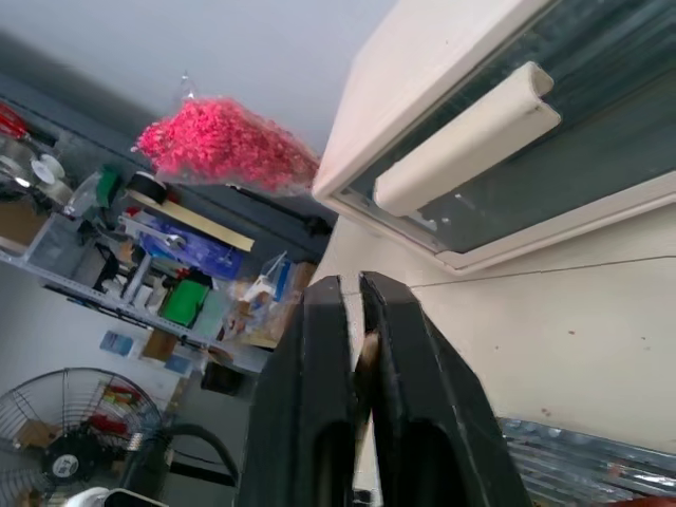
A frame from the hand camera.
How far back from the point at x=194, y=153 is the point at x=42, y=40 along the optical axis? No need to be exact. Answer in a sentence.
It's 529 millimeters deeper.
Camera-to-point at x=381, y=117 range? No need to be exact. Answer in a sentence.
The depth is 270 millimeters.
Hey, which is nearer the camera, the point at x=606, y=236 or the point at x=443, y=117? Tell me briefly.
The point at x=443, y=117, by the look of it.
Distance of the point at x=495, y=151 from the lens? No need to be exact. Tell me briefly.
About 205 millimeters from the camera.
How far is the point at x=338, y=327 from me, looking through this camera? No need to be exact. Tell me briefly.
Estimated at 72 millimeters.
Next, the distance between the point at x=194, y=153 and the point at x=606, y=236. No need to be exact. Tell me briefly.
Approximately 389 millimeters.
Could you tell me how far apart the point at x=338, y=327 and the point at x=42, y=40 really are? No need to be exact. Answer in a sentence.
It comes to 1252 millimeters.
